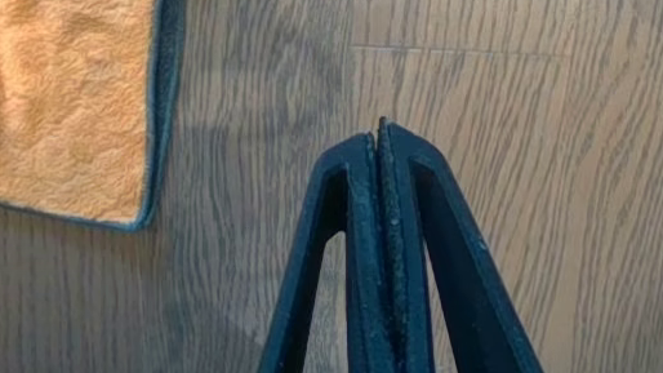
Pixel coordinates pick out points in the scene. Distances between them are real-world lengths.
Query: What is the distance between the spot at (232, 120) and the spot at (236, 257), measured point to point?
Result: 3.5 in
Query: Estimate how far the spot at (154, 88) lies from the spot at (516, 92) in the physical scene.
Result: 8.2 in
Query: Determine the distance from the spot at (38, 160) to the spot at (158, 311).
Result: 4.8 in
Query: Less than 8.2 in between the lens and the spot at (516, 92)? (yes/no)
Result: no
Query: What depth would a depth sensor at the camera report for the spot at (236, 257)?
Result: 20.3 in
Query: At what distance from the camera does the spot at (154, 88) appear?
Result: 18.7 in
